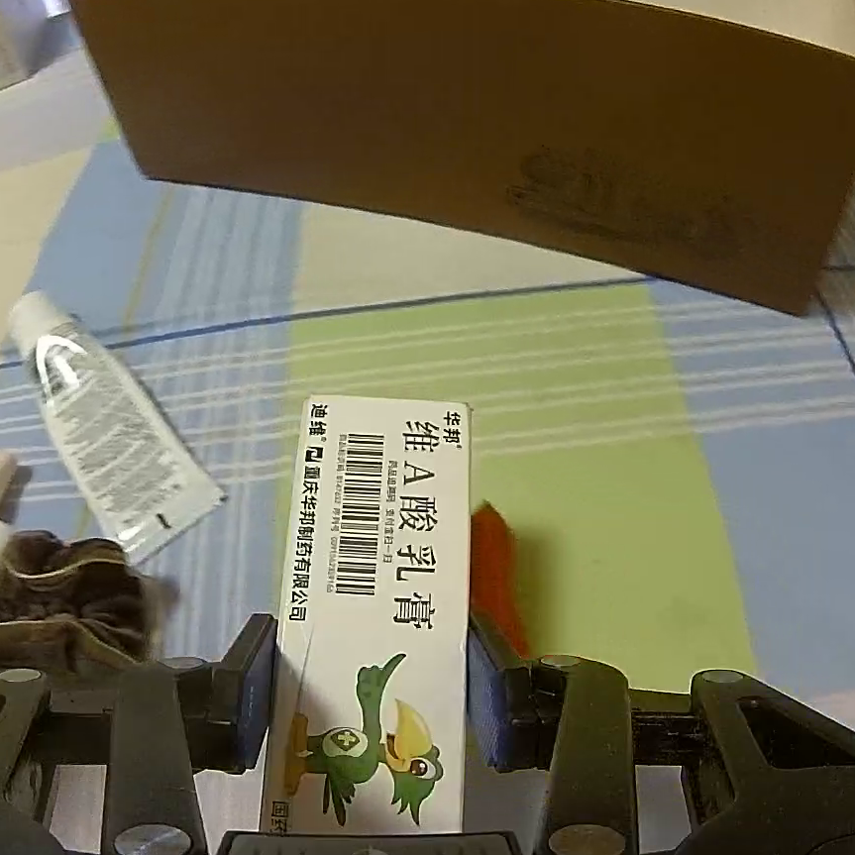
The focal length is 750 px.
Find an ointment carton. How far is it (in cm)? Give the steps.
Pixel: (377, 600)
Endpoints: (276, 614), (469, 619)
Size in the image = √((469 − 276)² + (619 − 614)²) = 193 px
Actual size ≈ 3.5 cm
Distance from the camera = focal length × actual size / size in the image = 750 × 3.5 / 193 = 13.6 cm
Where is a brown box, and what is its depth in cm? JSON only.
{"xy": [469, 135], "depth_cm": 26.5}
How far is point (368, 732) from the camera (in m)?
0.123
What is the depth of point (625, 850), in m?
0.057
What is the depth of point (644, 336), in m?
0.267
